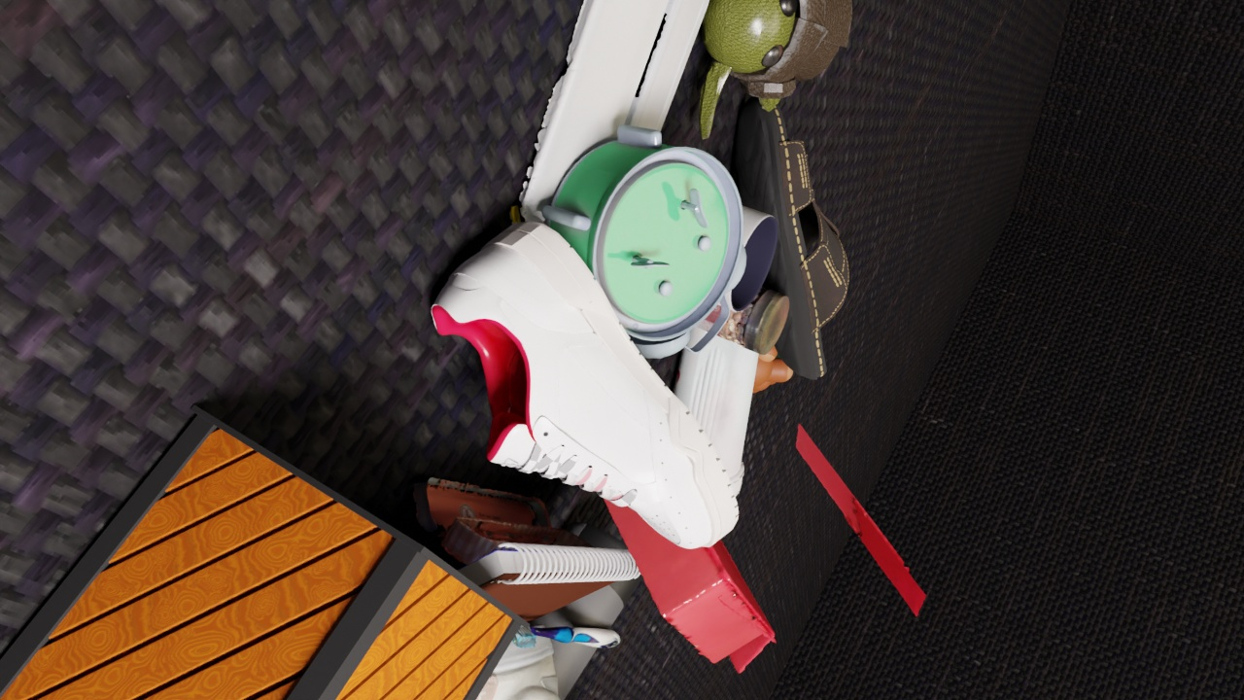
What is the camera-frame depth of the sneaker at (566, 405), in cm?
54.0
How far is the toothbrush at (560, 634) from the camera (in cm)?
68.9
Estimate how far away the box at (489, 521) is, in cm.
63.9
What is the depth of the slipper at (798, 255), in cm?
80.9
